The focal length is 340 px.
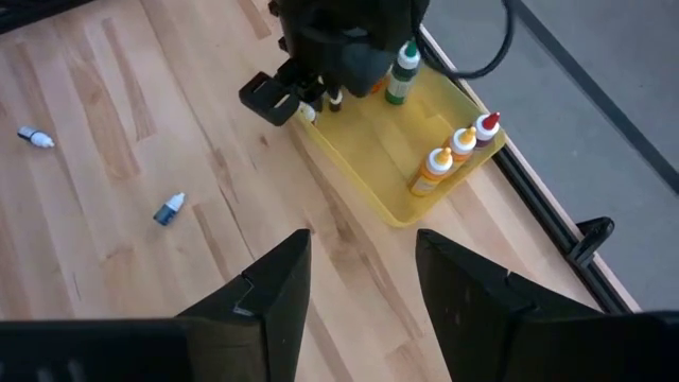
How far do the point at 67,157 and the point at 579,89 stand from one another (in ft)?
6.137

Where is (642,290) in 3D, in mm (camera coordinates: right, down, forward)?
(1139, 381, 1273)

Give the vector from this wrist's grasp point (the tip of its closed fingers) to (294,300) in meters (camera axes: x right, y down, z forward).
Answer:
(-0.020, 0.008, -0.028)

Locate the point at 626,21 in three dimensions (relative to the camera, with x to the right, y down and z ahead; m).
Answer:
(1.424, -0.815, 1.680)

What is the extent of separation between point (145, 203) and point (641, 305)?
163.9 centimetres

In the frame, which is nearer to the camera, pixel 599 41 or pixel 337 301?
pixel 337 301

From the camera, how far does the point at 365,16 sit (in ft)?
0.796

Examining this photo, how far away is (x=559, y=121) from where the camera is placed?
1.494 metres

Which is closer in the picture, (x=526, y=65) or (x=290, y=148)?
(x=290, y=148)

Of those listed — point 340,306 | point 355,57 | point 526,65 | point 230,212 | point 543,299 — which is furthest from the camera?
point 526,65

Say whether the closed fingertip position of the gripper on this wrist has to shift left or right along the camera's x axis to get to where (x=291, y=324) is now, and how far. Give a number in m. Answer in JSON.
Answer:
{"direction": "left", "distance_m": 0.021}

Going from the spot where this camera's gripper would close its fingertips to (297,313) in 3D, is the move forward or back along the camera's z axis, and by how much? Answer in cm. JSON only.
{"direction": "back", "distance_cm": 2.3}

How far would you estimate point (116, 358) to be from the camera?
3.6 centimetres

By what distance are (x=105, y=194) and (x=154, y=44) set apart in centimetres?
25.3

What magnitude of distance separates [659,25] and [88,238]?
7.934ft

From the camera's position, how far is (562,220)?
45.1 centimetres

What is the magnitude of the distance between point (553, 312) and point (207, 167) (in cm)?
48.0

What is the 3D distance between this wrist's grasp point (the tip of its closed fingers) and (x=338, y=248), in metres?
0.349

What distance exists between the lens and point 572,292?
1.439 feet

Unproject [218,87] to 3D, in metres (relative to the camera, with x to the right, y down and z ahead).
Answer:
(-0.181, -0.153, 0.524)

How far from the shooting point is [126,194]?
0.470 m

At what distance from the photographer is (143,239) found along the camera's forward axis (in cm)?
45.2

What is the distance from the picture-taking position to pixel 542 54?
5.275 ft

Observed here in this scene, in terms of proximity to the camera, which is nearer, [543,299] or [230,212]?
[543,299]

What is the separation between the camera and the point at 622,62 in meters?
1.604

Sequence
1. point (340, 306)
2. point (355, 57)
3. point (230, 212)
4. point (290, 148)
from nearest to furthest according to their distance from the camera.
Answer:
point (355, 57)
point (340, 306)
point (230, 212)
point (290, 148)

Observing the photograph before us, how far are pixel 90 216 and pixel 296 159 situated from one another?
0.940 ft
